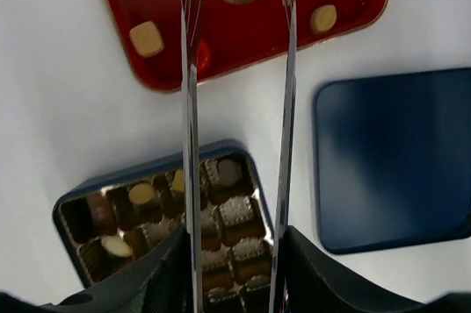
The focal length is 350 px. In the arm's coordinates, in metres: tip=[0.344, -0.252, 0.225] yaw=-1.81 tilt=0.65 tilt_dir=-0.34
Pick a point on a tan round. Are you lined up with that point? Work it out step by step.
Tan round: pixel (112, 243)
Spot straight below the gripper: (222, 167)
Gap right in the picture ≈ -0.111 m
Gap up in the picture ≈ -0.076 m
Picture right, in the arm's axes = (cos(yaw), sin(yaw)) = (cos(-1.81), sin(-1.81)) = (-0.237, -0.972)
Picture up, in the arm's axes = (-sin(yaw), cos(yaw)) = (0.972, -0.237)
Move = gap right · picture right + gap up · picture up = -0.111 · (-0.237, -0.972) + (-0.076) · (0.972, -0.237) = (-0.048, 0.126) m
Target = tip + move = (0.344, -0.252) + (-0.048, 0.126) = (0.296, -0.126) m
Length of the move = √((-0.048)² + 0.126²) = 0.135 m
Lined up (within 0.02 m)? 0.135 ≥ 0.02, so no
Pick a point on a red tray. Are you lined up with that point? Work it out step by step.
Red tray: pixel (243, 28)
Spot straight below the gripper: (222, 167)
Gap right in the picture ≈ 0.021 m
Gap up in the picture ≈ 0.128 m
Picture right, in the arm's axes = (cos(yaw), sin(yaw)) = (cos(-1.81), sin(-1.81)) = (-0.237, -0.972)
Picture up, in the arm's axes = (-sin(yaw), cos(yaw)) = (0.972, -0.237)
Move = gap right · picture right + gap up · picture up = 0.021 · (-0.237, -0.972) + 0.128 · (0.972, -0.237) = (0.119, -0.051) m
Target = tip + move = (0.344, -0.252) + (0.119, -0.051) = (0.463, -0.303) m
Length of the move = √(0.119² + (-0.051)²) = 0.129 m
Lined up (within 0.02 m)? 0.129 ≥ 0.02, so no
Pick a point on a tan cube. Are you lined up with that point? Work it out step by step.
Tan cube: pixel (146, 37)
Spot straight below the gripper: (222, 167)
Gap right in the picture ≈ -0.066 m
Gap up in the picture ≈ 0.117 m
Picture right, in the arm's axes = (cos(yaw), sin(yaw)) = (cos(-1.81), sin(-1.81)) = (-0.237, -0.972)
Picture up, in the arm's axes = (-sin(yaw), cos(yaw)) = (0.972, -0.237)
Move = gap right · picture right + gap up · picture up = -0.066 · (-0.237, -0.972) + 0.117 · (0.972, -0.237) = (0.129, 0.036) m
Target = tip + move = (0.344, -0.252) + (0.129, 0.036) = (0.473, -0.216) m
Length of the move = √(0.129² + 0.036²) = 0.134 m
Lined up (within 0.02 m)? 0.134 ≥ 0.02, so no
